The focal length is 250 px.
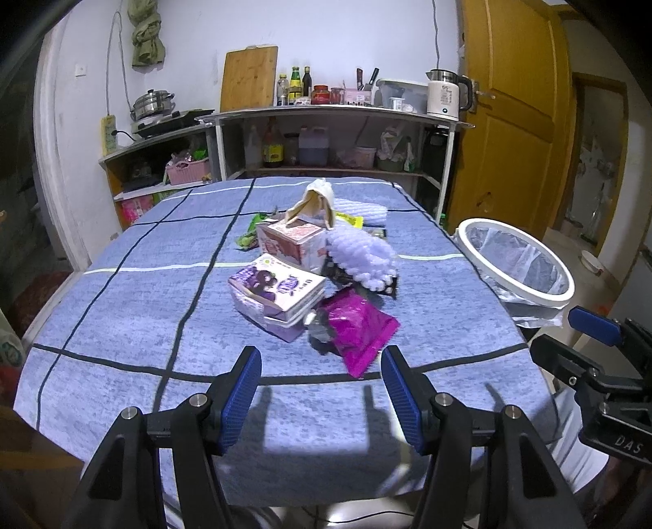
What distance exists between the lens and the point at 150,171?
3.278ft

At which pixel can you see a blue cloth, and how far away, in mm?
(122, 309), 211 mm

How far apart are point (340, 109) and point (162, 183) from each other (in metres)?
0.91

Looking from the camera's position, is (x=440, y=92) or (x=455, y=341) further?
(x=440, y=92)

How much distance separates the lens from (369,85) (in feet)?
3.40

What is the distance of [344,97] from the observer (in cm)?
103.4

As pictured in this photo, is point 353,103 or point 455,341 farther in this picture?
point 353,103

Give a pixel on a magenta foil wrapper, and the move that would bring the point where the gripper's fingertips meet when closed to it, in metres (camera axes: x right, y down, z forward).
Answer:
[359, 330], offset (0.025, -0.003, 0.039)

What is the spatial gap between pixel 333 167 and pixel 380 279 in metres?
1.17

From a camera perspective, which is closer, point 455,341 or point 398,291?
point 455,341

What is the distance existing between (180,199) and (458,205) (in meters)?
1.25

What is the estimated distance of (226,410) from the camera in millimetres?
70

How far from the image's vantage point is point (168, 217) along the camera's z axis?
411 millimetres

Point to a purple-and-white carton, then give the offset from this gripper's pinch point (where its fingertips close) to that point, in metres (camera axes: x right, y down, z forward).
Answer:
(277, 293), offset (-0.035, -0.028, 0.061)

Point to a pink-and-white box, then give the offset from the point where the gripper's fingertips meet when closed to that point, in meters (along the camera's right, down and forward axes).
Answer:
[291,242], offset (-0.029, -0.074, 0.100)

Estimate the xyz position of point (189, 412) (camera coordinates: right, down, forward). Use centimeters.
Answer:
(-4.3, 4.1, 6.5)

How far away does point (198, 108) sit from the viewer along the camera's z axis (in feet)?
3.58

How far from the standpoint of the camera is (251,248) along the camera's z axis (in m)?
0.31

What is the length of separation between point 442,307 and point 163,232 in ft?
1.39

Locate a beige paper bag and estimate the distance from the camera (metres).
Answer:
(316, 204), 0.233 metres

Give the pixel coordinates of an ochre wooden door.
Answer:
(518,110)

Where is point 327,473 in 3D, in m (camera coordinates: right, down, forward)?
(0.003, 0.110, 0.115)

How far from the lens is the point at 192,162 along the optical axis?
2.965ft
